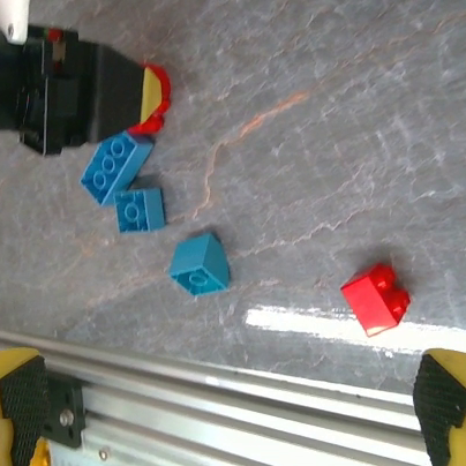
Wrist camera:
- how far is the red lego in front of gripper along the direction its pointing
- 13.1 cm from the fingertips.
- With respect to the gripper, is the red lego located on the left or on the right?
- Should be right.
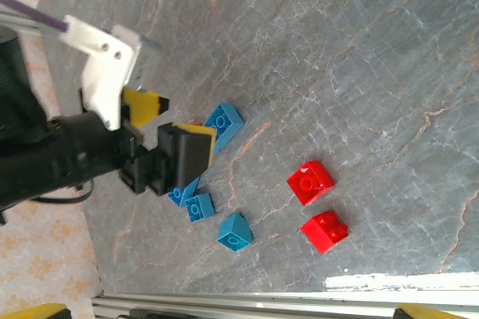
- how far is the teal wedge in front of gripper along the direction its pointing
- 25.7 cm from the fingertips.
